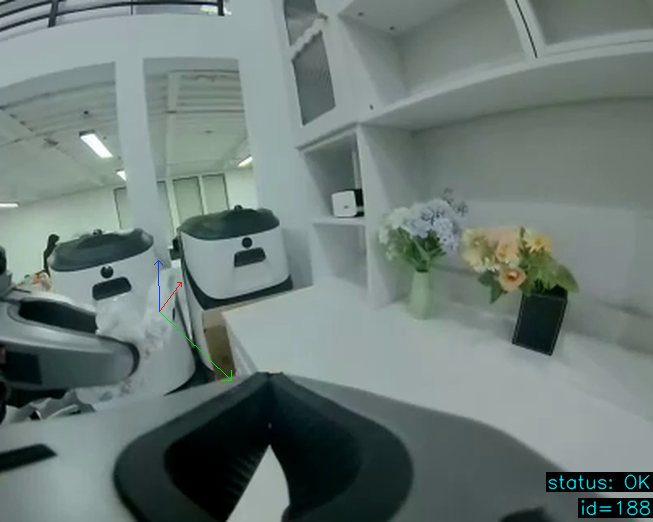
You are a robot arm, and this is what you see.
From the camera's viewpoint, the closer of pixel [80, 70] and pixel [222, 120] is pixel [80, 70].
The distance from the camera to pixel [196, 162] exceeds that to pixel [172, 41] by 229cm.
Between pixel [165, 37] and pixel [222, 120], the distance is 204cm.
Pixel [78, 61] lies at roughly 84cm from the camera.
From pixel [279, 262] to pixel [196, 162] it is 341cm.
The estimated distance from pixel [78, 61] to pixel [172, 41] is 76cm.
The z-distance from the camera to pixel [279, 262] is 126cm.
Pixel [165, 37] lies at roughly 118cm from the camera.
